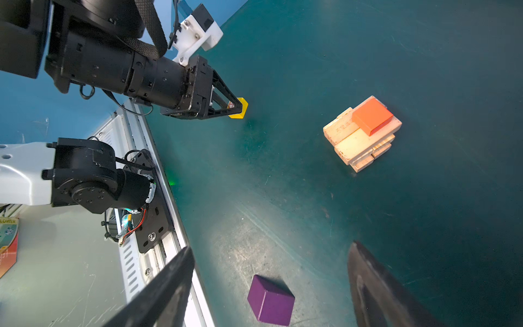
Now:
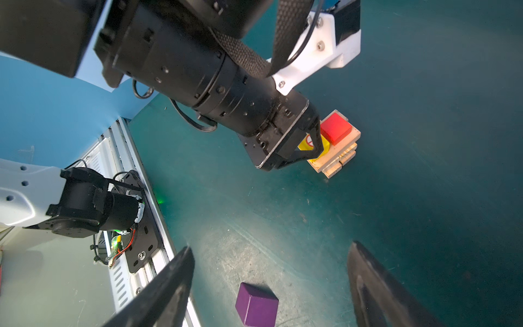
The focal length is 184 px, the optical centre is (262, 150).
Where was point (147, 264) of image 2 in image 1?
[157, 245]
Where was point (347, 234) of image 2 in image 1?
[375, 235]
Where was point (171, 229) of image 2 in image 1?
[183, 212]
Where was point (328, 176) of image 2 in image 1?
[356, 169]
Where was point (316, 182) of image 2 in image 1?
[342, 175]
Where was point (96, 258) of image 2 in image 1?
[106, 235]
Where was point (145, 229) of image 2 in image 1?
[156, 210]
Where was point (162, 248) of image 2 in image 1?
[172, 231]
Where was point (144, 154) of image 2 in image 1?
[156, 134]
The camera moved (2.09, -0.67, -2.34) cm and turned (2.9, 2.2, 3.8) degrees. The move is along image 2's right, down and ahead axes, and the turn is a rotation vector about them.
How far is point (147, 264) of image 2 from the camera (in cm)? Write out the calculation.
Match in image 1: (157, 245)
Lens distortion: small, but non-square pixels can throw off triangulation
Depth ≈ 32.4 cm
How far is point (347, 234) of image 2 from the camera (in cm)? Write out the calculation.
Match in image 1: (375, 235)
Lens distortion: small
Without the rotation = (375, 235) rotated by (-2.9, -2.2, -3.8) degrees = (374, 237)
Parallax in x = 374 − 347 = 27 px
Pixels from centre = 374 − 262 = 112 px
Depth = (focal length × move right − pixels from centre × move ahead) / parallax = (184 × 2.09 − 112 × (-2.34)) / 27 = (384.56 − (-262.08)) / 27 = 646.64 / 27 = 23.9 cm
